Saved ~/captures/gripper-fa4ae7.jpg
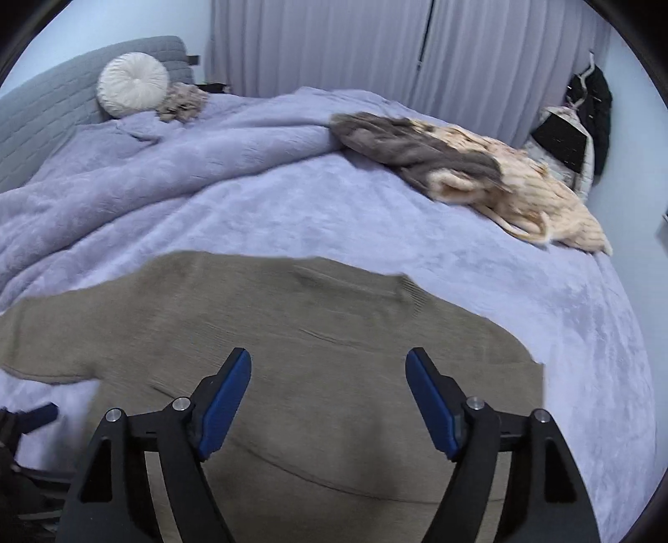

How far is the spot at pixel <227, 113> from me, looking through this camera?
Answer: Around 856mm
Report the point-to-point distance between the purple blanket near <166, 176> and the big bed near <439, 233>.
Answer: Around 433mm
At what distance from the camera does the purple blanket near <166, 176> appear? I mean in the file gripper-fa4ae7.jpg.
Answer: Around 330mm
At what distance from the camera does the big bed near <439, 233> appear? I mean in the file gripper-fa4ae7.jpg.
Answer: Around 343mm
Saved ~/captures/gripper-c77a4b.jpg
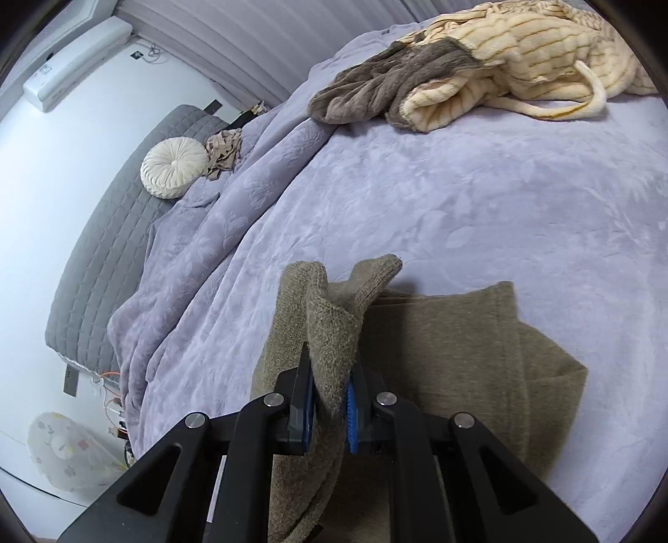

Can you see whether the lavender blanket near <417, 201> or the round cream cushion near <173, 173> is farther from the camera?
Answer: The round cream cushion
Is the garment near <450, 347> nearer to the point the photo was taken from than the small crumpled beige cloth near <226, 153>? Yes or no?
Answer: Yes
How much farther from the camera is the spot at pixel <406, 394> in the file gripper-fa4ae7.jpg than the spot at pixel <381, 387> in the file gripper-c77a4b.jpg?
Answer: 119mm
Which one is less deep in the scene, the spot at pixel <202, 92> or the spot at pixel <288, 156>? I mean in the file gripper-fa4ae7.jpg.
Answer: The spot at pixel <288, 156>
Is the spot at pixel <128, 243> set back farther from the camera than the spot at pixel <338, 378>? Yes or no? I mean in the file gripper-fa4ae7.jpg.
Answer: Yes
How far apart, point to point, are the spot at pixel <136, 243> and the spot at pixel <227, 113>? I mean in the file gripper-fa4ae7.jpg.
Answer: Around 889mm
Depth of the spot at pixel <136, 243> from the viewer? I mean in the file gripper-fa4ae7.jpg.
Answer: Around 293mm
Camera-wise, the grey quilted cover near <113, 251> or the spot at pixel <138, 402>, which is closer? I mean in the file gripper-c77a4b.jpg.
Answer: The spot at pixel <138, 402>
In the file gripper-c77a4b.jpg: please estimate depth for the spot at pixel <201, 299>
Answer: Around 501mm
